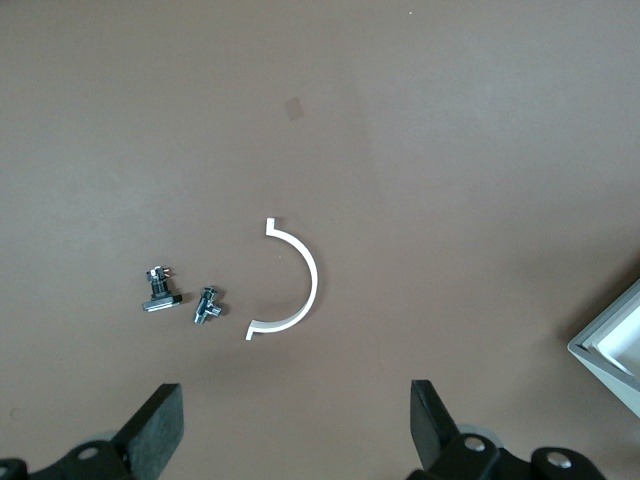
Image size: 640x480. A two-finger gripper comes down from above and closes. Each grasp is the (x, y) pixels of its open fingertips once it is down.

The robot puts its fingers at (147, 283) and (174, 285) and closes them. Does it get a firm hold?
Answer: Yes

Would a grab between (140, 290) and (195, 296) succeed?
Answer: Yes

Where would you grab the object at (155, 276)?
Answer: [[150, 263], [172, 312]]

